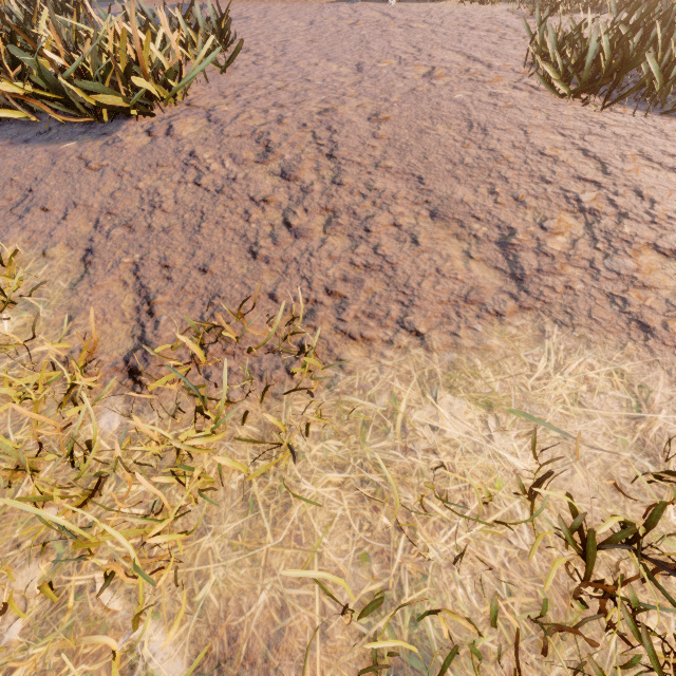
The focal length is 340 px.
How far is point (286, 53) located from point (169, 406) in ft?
24.9

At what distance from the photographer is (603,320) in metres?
2.38

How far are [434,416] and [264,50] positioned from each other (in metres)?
8.39

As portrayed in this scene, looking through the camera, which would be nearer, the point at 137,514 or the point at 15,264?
the point at 137,514

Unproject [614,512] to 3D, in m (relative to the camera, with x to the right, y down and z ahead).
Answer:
(1.38, 0.88, 1.69)

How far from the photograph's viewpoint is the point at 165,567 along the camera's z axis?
163cm

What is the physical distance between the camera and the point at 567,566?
1469mm

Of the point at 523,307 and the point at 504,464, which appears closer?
the point at 504,464

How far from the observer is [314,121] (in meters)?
4.21

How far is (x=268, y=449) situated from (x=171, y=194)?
2.99 metres

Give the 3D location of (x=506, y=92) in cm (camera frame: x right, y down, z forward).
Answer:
(233, -340, 468)

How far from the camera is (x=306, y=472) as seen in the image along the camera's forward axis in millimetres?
1912

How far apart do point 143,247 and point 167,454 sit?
208cm

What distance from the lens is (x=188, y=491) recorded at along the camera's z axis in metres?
1.61

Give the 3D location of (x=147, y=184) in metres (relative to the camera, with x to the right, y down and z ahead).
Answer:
(-2.06, -1.66, 3.65)

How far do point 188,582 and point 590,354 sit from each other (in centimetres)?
268

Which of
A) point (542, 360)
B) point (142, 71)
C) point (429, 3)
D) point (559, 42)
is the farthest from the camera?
point (429, 3)

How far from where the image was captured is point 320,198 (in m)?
3.41

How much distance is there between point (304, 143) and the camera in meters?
3.95

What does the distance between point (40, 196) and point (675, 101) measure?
760 cm

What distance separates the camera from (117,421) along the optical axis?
7.07 ft

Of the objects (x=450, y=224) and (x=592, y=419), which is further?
(x=450, y=224)

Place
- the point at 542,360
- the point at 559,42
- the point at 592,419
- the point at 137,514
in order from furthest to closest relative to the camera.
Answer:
the point at 559,42 > the point at 542,360 > the point at 592,419 > the point at 137,514
